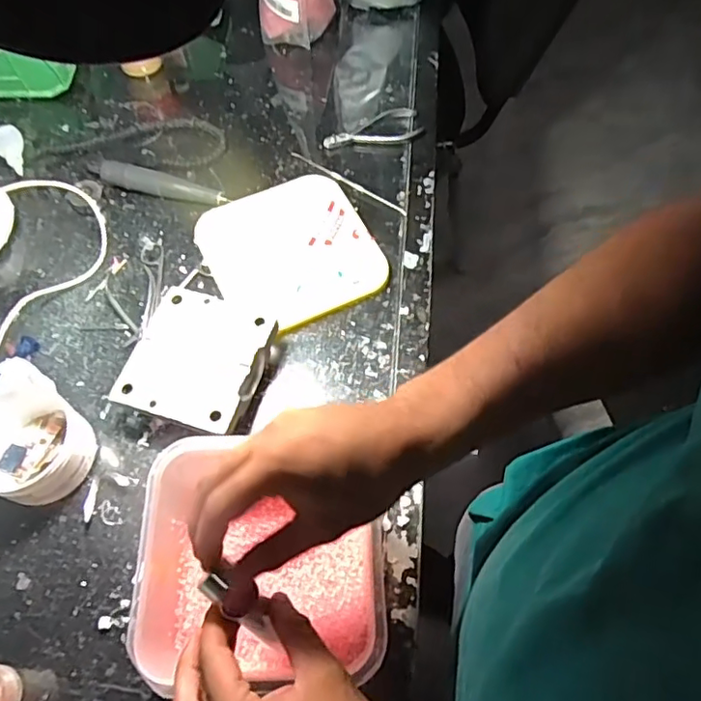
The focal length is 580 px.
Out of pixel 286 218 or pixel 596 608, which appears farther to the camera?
pixel 286 218

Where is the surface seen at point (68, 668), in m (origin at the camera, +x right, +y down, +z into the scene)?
(-0.226, 0.255, 0.460)

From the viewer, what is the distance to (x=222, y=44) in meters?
0.828

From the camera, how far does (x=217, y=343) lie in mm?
539

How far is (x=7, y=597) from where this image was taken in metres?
0.488

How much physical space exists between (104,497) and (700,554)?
48.3cm

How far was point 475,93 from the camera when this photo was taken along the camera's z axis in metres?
1.682

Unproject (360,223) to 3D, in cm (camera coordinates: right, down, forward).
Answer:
(1.2, -14.5, 65.6)

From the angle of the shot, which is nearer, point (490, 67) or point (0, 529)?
point (0, 529)

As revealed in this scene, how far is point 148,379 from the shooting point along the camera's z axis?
1.720 feet

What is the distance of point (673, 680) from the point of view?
0.181m

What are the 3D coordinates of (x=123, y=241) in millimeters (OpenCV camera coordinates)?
(-260, -124, 658)

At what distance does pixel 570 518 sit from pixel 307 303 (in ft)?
1.303

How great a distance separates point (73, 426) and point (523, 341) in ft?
1.413

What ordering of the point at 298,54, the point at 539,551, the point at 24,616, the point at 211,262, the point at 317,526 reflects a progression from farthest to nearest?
the point at 298,54 > the point at 211,262 > the point at 24,616 > the point at 317,526 > the point at 539,551

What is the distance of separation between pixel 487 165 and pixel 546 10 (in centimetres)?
41.9

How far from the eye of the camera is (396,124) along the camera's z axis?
2.455 feet

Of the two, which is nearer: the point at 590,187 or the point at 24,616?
the point at 24,616

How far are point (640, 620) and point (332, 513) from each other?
16.2cm

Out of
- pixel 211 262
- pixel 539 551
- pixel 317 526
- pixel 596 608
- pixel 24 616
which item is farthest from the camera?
pixel 211 262

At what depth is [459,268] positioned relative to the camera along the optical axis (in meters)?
1.728

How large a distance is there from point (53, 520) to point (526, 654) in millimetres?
437

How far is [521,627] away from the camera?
0.816 ft
